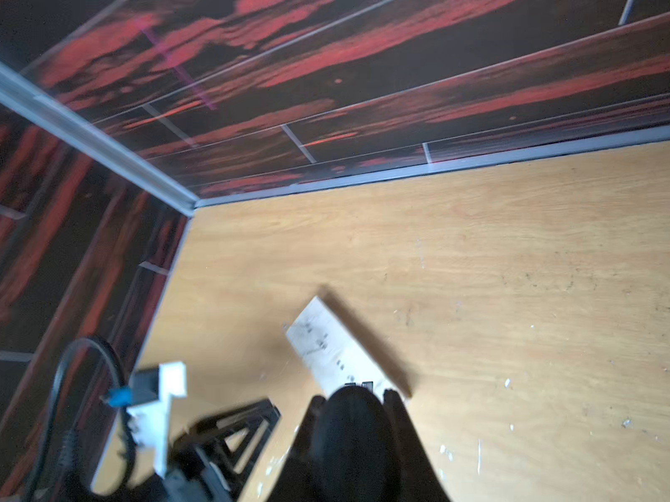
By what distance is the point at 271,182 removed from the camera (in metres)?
0.691

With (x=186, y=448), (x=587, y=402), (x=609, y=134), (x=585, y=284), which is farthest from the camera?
(x=609, y=134)

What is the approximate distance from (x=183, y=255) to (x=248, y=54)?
52.7cm

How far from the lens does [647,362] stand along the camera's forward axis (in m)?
0.296

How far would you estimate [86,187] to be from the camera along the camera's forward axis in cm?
64.8

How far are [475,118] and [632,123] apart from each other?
208 mm

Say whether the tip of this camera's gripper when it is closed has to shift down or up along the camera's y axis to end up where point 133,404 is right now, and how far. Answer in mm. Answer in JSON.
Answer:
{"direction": "down", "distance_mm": 83}

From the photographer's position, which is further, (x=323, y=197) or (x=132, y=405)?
(x=323, y=197)

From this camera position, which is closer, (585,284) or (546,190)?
(585,284)

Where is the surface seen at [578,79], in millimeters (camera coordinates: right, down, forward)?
(307, -202, 341)

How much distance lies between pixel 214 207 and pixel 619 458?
847 millimetres

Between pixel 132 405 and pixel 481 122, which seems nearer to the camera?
pixel 132 405

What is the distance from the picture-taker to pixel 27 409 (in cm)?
56.4

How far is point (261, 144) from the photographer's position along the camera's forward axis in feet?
1.856

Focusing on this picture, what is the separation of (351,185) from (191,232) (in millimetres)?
470

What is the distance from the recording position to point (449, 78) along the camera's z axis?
0.370 m

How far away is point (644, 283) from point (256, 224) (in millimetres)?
659

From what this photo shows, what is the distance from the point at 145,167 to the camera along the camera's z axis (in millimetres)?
722

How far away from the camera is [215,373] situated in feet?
1.841

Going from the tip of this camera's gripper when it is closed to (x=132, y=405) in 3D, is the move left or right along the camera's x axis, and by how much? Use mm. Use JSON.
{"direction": "left", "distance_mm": 192}

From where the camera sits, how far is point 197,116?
52.6cm

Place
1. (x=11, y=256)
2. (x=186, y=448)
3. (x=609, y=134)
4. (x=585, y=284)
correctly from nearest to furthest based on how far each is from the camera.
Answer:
(x=186, y=448), (x=585, y=284), (x=609, y=134), (x=11, y=256)

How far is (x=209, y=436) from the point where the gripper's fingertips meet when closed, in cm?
24.2

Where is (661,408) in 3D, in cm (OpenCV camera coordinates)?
(33.9, 15.3, 27.9)

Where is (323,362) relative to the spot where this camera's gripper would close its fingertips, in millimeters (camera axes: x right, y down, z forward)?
(-20, 105, 328)

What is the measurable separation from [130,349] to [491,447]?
2.602 ft

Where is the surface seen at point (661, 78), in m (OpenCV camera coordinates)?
(0.395, -0.195, 0.321)
